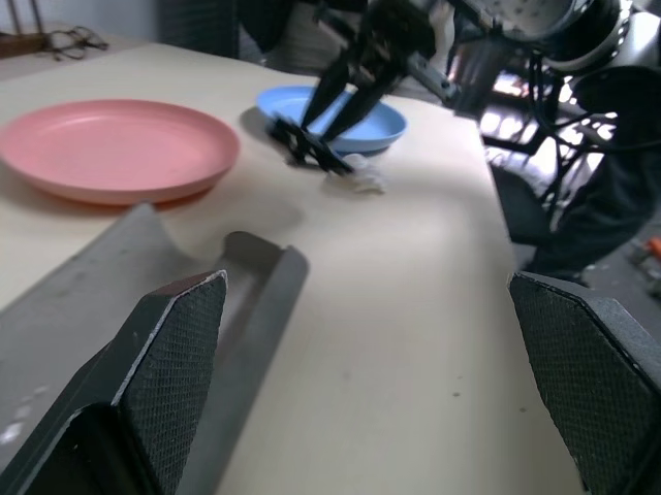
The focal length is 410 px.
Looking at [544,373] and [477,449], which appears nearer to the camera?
[544,373]

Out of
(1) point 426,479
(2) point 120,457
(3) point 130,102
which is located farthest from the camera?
(3) point 130,102

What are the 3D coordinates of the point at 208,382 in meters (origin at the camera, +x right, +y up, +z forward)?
(-0.028, -0.029, 0.090)

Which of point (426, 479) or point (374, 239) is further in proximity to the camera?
point (374, 239)

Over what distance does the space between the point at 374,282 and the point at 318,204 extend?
10.9cm

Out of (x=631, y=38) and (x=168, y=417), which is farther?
(x=631, y=38)

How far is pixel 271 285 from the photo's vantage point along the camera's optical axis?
8.89 inches

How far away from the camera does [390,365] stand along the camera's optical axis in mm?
232

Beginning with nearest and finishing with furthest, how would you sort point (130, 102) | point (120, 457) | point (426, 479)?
point (120, 457) < point (426, 479) < point (130, 102)

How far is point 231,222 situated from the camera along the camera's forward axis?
0.321 meters

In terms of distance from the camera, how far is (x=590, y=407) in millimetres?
70

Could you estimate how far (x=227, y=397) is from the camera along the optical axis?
177 millimetres

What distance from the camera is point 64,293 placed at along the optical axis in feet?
0.683

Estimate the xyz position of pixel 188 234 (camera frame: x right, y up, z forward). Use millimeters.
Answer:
(-106, 13, 297)

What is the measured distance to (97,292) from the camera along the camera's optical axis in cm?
22.6

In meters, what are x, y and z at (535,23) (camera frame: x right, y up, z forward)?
(0.137, 0.156, 0.271)

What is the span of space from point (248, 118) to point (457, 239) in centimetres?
30.7

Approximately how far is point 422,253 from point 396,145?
23.7 centimetres

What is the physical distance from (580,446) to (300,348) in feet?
0.565

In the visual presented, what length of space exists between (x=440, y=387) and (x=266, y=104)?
0.412 meters

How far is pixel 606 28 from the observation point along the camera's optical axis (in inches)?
11.62

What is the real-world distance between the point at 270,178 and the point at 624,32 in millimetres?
310

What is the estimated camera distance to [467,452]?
0.196 m
